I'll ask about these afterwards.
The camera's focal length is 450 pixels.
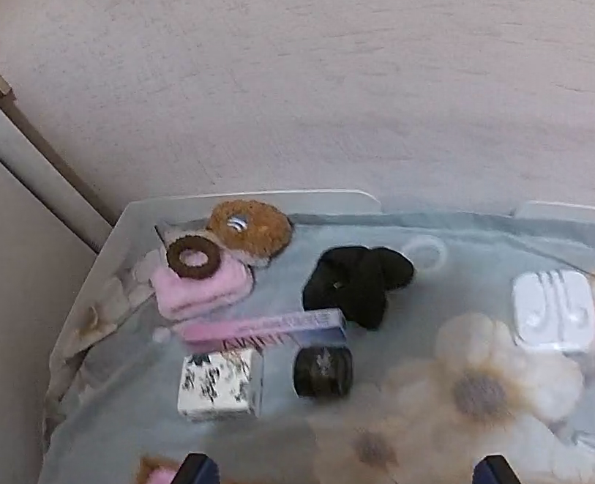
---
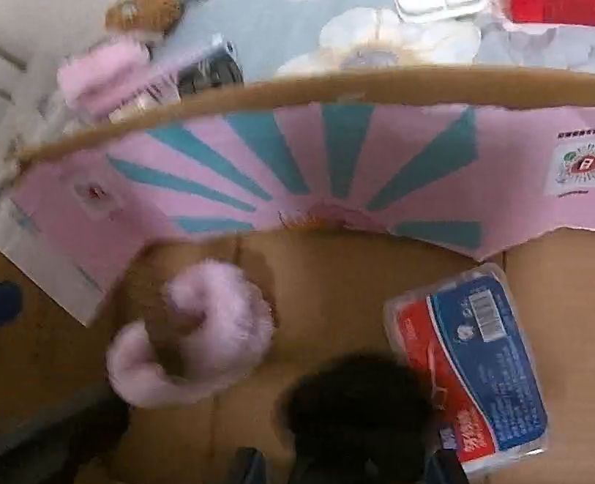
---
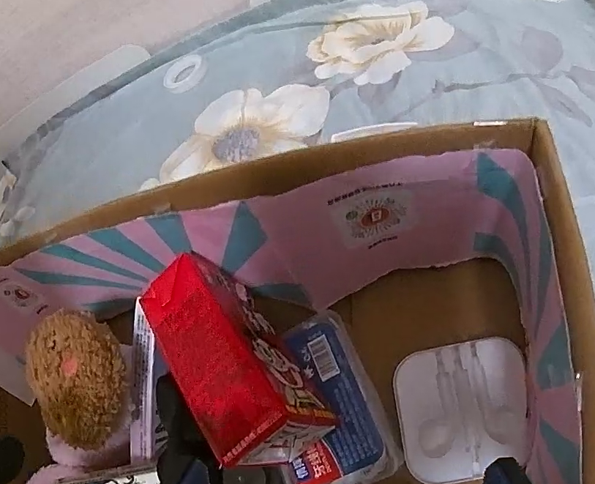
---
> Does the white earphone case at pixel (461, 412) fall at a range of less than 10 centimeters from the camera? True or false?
false
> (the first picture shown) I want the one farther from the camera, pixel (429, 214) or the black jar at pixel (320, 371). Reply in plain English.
Depth comparison of pixel (429, 214) and the black jar at pixel (320, 371): the farther is pixel (429, 214).
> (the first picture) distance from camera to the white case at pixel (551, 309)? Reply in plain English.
The white case at pixel (551, 309) appears at a camera distance of 25.2 centimeters.
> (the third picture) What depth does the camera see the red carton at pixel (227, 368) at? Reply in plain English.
In camera coordinates, the red carton at pixel (227, 368) has a depth of 14.4 centimeters.
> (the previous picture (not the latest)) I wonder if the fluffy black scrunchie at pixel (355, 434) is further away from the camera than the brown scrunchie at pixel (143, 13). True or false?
false
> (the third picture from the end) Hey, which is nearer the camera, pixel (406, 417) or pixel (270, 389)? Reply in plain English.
Measured from the camera, the closer of pixel (406, 417) and pixel (270, 389) is pixel (406, 417).
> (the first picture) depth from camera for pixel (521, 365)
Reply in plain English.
The z-distance from the camera to pixel (521, 365) is 23.6 centimeters.
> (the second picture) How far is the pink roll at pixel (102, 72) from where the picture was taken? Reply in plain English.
The pink roll at pixel (102, 72) sits 34.5 centimeters from the camera.
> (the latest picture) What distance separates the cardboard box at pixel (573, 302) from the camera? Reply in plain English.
The cardboard box at pixel (573, 302) sits 9.5 centimeters from the camera.
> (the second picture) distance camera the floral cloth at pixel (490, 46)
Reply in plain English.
The camera sees the floral cloth at pixel (490, 46) at a depth of 21.8 centimeters.
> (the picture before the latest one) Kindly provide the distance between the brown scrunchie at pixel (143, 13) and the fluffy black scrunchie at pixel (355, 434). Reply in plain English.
The actual distance between the brown scrunchie at pixel (143, 13) and the fluffy black scrunchie at pixel (355, 434) is close to 38.2 centimeters.
